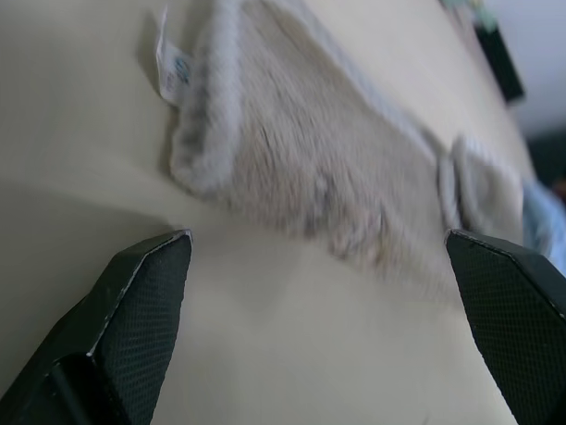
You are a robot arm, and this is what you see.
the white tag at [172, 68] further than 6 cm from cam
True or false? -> True
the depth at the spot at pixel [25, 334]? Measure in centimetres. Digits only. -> 7.0
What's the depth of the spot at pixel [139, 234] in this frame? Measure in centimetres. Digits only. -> 9.2
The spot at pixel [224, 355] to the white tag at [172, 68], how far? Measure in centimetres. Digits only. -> 8.3
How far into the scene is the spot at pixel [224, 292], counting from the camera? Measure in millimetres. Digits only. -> 104
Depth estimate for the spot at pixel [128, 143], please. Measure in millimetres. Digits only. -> 96
